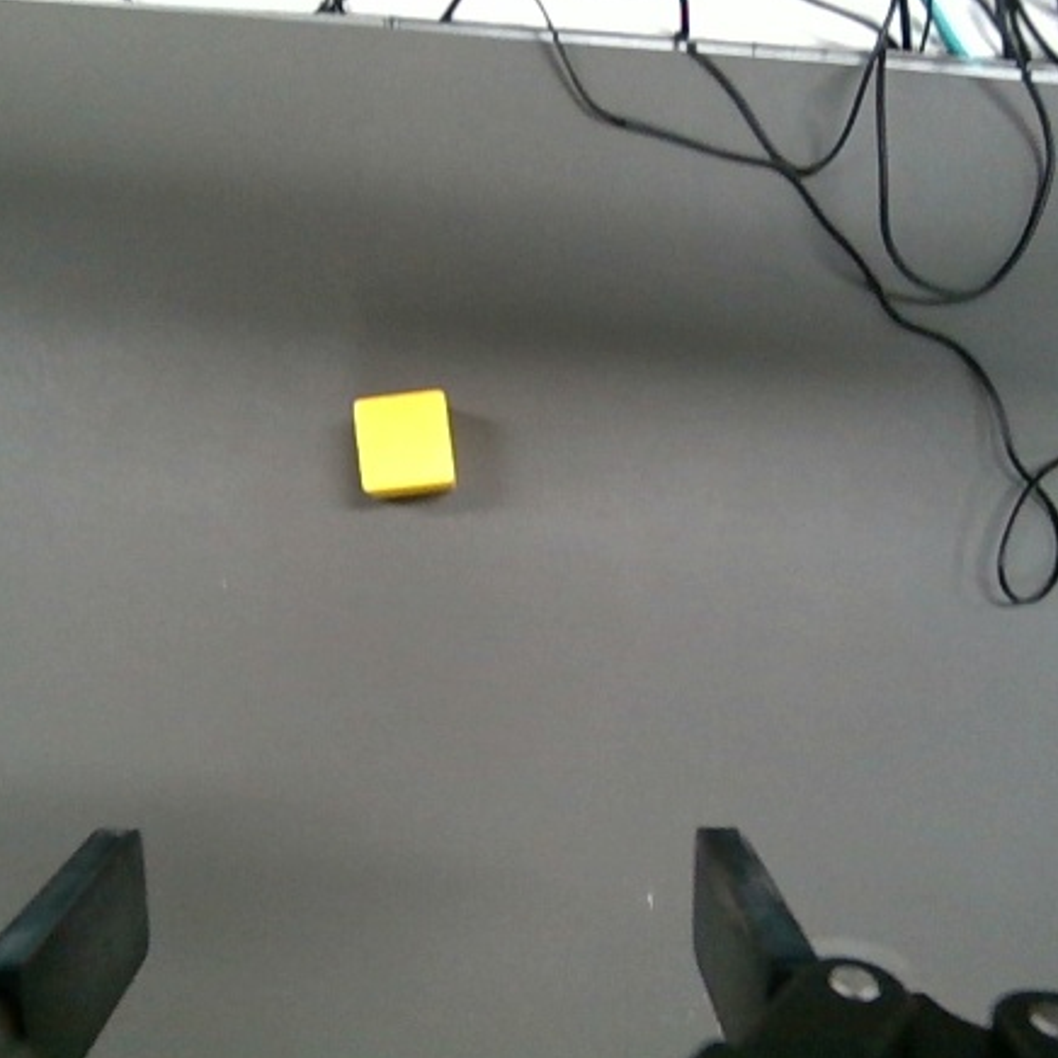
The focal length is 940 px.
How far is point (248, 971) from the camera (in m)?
0.544
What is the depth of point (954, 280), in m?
0.561
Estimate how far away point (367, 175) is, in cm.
56.3
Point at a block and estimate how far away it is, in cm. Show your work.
Position in the image: (399, 428)
Edge pixels: (399, 393), (410, 496)
Apparent size = sqrt((410 - 399)^2 + (496 - 393)^2) = 104 px
Physical size ≈ 5.7 cm
Depth = focal length * physical size / apparent size = 940 * 5.7 / 104 = 51.5 cm
